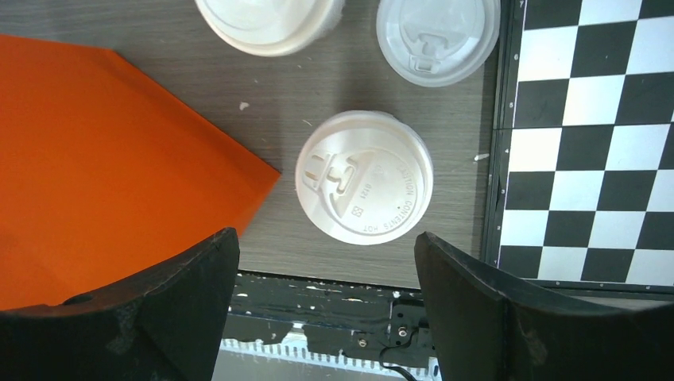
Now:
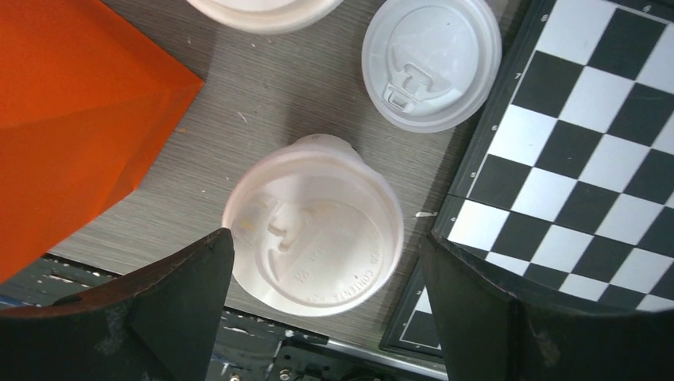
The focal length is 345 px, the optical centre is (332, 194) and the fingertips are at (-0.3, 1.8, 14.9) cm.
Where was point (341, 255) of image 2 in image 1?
[384, 191]
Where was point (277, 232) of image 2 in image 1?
[334, 180]
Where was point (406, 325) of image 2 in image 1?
[498, 261]
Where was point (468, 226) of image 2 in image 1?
[524, 152]
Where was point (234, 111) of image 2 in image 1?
[300, 120]
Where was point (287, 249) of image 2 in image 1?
[343, 191]
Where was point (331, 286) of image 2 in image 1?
[380, 217]
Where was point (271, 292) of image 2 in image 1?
[337, 227]
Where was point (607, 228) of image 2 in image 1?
out of view
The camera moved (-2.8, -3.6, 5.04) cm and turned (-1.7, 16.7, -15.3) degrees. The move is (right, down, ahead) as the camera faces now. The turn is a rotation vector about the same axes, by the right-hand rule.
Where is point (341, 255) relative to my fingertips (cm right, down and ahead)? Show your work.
Same point in image 1: (384, 191)
Lens distortion: small
With the camera's turn undone = (384, 191) rotated by (1.7, -16.7, 15.3) degrees = (284, 181)
Disparity in y = 181 - 255 = -74 px
Pixels from centre = 181 - 194 = -13 px
Depth = (focal length * move down - pixels from centre * move ahead) / disparity = (345 * (-3.6) - (-13) * 5.04) / (-74) = (-1242 - (-65.52)) / (-74) = -1176.48 / (-74) = 15.9 cm
Right of the camera = (x - centre x) * depth / focal length = (341 - 332) * 15.9 / 345 = 0.4 cm
Down from the camera = (y - centre y) * depth / focal length = (255 - 194) * 15.9 / 345 = 2.8 cm
From the fingertips = (right, down, depth) - fingertips = (0.4, 2.8, 15.9) - (-0.3, 1.8, 14.9) = (0.7, 1.0, 1.0) cm
Between the fingers? maybe
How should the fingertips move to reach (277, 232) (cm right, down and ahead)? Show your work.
Same point in image 1: (334, 180)
Lens distortion: small
With the camera's turn undone = (334, 180) rotated by (1.7, -16.7, 15.3) degrees = (237, 156)
Disparity in y = 156 - 232 = -76 px
Pixels from centre = 156 - 194 = -38 px
Depth = (focal length * move down - pixels from centre * move ahead) / disparity = (345 * (-3.6) - (-38) * 5.04) / (-76) = (-1242 - (-191.52)) / (-76) = -1050.48 / (-76) = 13.8 cm
Right of the camera = (x - centre x) * depth / focal length = (277 - 332) * 13.8 / 345 = -2.2 cm
Down from the camera = (y - centre y) * depth / focal length = (232 - 194) * 13.8 / 345 = 1.5 cm
From the fingertips = (right, down, depth) - fingertips = (-2.2, 1.5, 13.8) - (-0.3, 1.8, 14.9) = (-1.9, -0.3, -1.1) cm
Between the fingers? maybe
